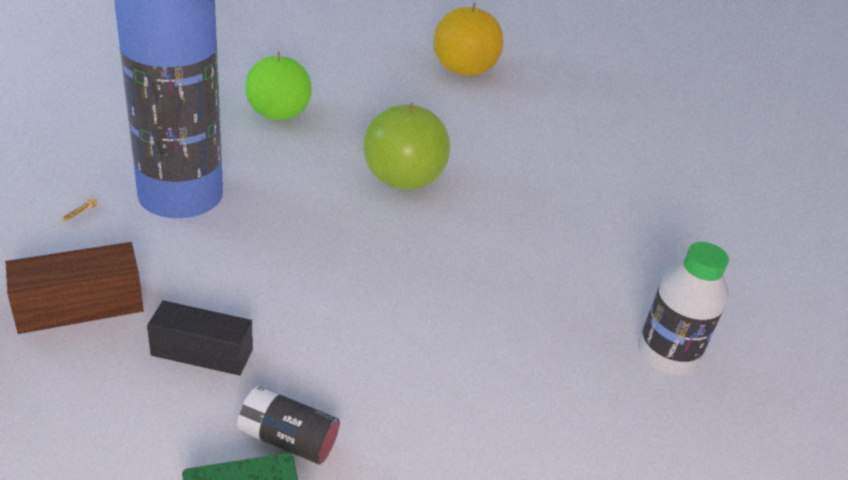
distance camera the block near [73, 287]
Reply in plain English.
The block near [73, 287] sits about 64.5 centimetres away.

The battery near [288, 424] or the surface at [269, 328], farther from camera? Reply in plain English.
The surface at [269, 328], I'd say.

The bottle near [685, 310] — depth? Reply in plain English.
65.5 centimetres.

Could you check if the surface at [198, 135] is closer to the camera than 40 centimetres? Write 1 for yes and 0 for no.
0

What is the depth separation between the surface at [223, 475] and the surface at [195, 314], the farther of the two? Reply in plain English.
My estimate is 10.6 centimetres.

